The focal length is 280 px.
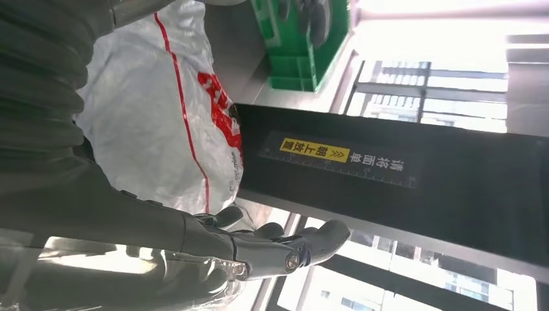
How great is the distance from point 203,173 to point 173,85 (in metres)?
0.091

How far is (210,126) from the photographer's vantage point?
298 millimetres

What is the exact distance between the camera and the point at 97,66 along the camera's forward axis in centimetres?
23.0

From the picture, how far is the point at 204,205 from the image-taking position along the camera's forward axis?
29.0 centimetres

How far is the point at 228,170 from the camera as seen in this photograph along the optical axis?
31.5 centimetres

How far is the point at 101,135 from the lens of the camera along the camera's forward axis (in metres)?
0.239

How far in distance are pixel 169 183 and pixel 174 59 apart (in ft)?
0.392

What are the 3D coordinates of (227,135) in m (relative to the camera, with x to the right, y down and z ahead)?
(-0.052, -0.028, 0.319)

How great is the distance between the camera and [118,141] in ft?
0.799

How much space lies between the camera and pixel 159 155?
0.851ft

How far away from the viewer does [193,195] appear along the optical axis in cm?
27.8

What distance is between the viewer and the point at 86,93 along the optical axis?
0.233 meters

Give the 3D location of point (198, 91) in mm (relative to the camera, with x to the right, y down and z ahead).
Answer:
(-77, -69, 286)

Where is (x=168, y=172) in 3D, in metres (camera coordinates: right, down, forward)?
(-0.099, 0.013, 0.263)
